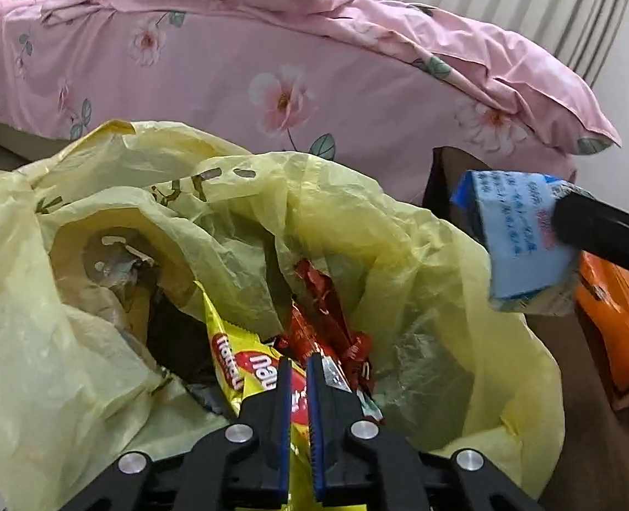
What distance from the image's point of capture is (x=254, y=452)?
7.1cm

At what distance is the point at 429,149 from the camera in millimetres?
465

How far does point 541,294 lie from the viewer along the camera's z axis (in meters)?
0.11

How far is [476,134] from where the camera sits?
0.43m

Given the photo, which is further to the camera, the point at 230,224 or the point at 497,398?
the point at 230,224

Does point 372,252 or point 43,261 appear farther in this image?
point 372,252

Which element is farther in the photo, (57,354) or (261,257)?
(261,257)

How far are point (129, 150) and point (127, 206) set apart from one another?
0.123ft

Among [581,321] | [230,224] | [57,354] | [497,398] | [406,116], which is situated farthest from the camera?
[406,116]

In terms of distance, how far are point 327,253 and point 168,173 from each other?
10.3 centimetres

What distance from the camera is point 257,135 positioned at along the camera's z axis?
0.54 m

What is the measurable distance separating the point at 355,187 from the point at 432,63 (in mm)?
332

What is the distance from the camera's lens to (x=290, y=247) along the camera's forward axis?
202 mm

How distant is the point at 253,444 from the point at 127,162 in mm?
136

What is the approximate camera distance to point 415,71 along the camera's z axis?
1.343 feet

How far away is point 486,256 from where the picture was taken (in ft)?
0.58

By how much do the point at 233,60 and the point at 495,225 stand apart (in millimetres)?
509

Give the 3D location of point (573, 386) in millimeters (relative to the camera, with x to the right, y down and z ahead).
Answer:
(147, 68, 138)

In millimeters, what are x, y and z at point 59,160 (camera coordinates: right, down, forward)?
(-110, -45, 113)

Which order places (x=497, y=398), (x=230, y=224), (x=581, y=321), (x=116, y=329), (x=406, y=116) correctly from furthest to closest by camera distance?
(x=406, y=116) → (x=581, y=321) → (x=230, y=224) → (x=497, y=398) → (x=116, y=329)

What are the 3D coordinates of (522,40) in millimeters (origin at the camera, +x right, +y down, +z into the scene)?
(324, -340, 371)

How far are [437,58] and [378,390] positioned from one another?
0.43 m

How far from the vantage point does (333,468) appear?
0.219 feet
